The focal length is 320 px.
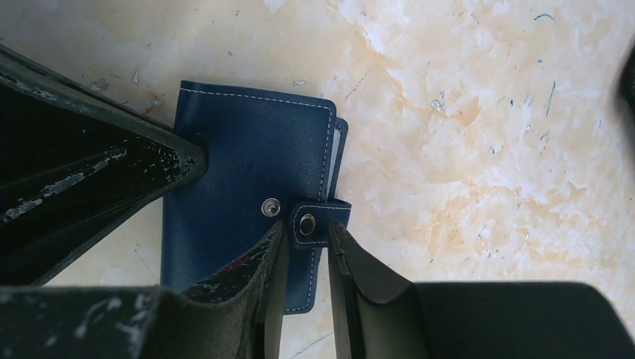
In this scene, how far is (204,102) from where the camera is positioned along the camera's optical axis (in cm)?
13.0

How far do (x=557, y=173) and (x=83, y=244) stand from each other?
30.0 cm

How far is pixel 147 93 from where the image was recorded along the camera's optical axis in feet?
0.446

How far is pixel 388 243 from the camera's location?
20.0cm

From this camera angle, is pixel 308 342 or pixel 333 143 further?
pixel 308 342

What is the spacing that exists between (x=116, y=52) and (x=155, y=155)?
2.00 inches

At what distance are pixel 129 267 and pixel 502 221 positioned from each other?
0.238m

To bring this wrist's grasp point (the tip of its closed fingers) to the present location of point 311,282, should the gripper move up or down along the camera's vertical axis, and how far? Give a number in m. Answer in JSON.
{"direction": "down", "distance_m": 0.030}

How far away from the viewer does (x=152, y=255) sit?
0.149 m

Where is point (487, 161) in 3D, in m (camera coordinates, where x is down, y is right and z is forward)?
(-0.013, 0.115, 0.218)

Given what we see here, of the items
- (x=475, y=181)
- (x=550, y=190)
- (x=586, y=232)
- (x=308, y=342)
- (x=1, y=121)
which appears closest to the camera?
(x=1, y=121)

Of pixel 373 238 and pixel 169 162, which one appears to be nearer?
pixel 169 162

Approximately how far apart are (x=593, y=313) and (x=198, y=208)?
134 mm

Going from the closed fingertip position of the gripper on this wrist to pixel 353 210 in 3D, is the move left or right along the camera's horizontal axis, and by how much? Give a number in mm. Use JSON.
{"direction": "right", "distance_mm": 24}

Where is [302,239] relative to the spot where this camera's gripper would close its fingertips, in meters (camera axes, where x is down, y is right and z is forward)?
(0.007, -0.003, 0.002)

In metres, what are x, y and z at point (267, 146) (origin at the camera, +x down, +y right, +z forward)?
(-0.016, -0.022, 0.142)

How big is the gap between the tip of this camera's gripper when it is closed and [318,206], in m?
0.010

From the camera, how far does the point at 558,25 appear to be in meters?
0.219

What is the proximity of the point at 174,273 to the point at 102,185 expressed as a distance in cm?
5.8

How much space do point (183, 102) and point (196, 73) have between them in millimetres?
21

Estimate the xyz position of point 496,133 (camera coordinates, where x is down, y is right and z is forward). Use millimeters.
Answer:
(-32, 120, 216)

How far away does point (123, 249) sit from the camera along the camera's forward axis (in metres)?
0.144

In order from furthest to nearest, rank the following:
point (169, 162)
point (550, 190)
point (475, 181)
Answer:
point (550, 190) → point (475, 181) → point (169, 162)

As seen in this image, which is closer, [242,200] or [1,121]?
[1,121]

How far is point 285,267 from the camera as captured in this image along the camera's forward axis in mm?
144

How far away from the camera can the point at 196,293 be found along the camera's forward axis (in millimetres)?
72

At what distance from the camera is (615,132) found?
0.878 ft
